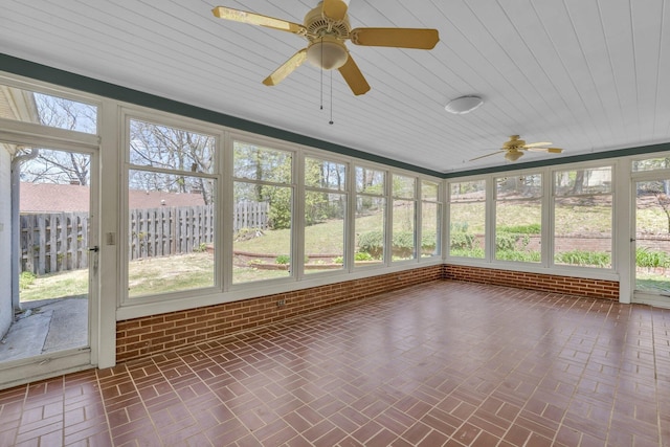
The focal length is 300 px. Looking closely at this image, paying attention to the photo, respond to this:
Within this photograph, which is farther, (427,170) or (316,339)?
(427,170)

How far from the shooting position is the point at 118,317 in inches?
118

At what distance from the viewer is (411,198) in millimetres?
6852

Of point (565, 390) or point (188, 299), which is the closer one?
point (565, 390)

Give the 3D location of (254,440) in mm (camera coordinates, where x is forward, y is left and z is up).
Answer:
(1905, 507, -1373)

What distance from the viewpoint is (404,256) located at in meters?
6.66

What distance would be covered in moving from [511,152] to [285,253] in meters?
3.79

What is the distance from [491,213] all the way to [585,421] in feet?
18.1

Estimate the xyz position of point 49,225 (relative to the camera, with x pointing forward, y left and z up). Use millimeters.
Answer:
(2785, 2642, -19)

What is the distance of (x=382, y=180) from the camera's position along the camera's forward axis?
613cm

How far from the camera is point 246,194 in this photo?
4043 millimetres

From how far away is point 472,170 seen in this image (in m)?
7.27

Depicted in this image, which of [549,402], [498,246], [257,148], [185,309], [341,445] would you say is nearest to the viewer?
[341,445]

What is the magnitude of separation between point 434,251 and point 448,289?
1413mm

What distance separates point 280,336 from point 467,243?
216 inches

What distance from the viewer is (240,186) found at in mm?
3967

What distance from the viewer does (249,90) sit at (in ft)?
10.5

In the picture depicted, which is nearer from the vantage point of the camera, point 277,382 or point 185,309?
point 277,382

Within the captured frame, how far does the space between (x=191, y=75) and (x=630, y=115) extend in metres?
5.26

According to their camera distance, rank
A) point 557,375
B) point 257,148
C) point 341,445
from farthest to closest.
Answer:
point 257,148 > point 557,375 > point 341,445

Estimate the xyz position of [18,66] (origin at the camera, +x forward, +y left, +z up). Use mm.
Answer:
(2537, 2672, 1325)

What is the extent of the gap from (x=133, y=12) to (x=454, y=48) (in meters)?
2.34

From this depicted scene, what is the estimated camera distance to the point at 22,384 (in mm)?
2566
